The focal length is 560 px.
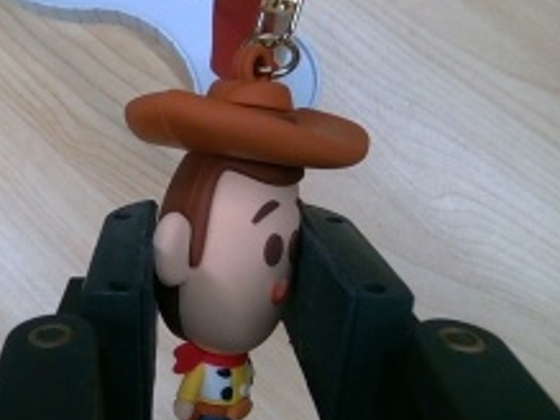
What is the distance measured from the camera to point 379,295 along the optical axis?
7.6cm

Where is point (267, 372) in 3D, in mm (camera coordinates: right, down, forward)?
(-7, 78, 268)

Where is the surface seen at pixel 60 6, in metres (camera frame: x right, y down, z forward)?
(-0.105, -0.098, 0.255)

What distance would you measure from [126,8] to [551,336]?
25.3cm

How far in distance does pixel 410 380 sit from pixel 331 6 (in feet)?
0.798

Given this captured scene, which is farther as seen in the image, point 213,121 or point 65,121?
point 65,121

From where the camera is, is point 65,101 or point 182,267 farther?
point 65,101

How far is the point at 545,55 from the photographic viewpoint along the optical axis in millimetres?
295

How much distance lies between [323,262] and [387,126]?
0.207 meters

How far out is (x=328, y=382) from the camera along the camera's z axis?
0.082 m

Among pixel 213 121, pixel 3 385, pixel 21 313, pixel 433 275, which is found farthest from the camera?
pixel 433 275

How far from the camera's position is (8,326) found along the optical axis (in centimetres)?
25.4

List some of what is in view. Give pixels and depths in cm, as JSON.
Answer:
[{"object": "small cowboy figure keychain", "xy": [226, 270], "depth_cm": 8.5}]

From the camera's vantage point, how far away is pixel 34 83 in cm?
26.4

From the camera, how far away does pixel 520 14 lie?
295 mm

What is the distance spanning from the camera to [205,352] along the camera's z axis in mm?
89

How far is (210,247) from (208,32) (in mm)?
199

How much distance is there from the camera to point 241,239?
0.086m
